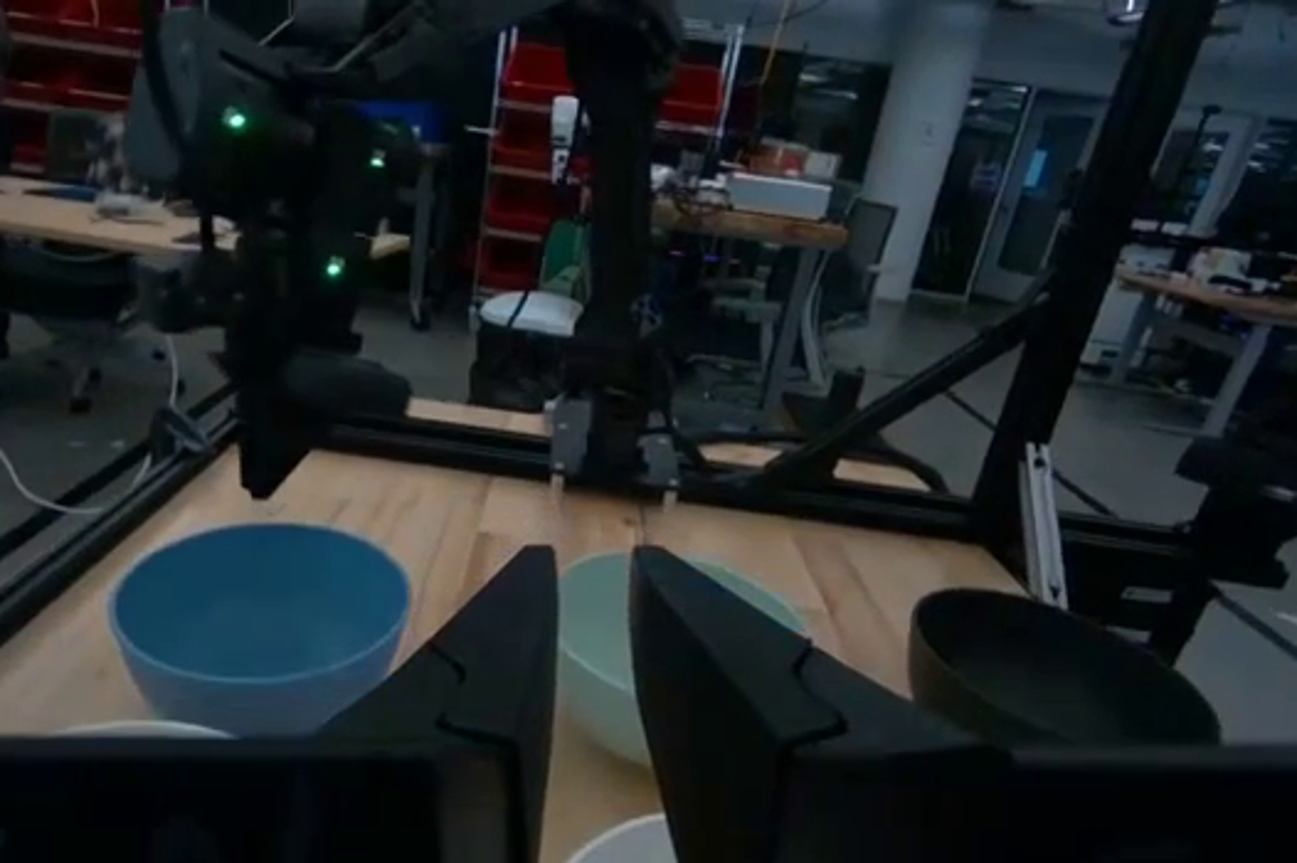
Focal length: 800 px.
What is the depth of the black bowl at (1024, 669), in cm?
47.6
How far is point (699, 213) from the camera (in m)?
2.556
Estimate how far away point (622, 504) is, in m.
0.763
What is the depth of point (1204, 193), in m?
4.931
